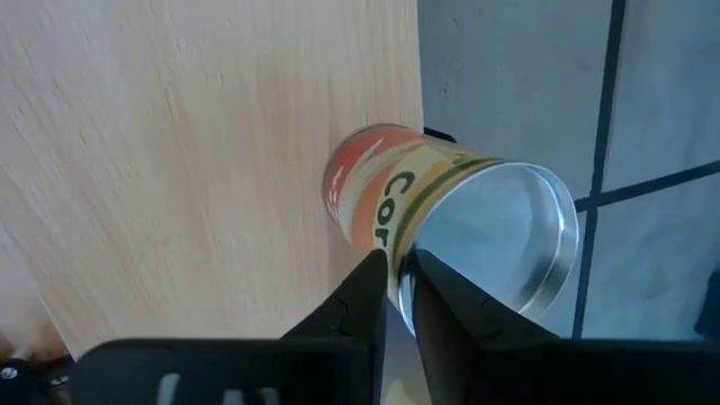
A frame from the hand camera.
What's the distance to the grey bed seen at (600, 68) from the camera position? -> I can't see the grey bed here.
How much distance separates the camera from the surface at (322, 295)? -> About 19.8 centimetres.
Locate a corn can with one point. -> (450, 214)
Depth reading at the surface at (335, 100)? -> About 16.7 centimetres.
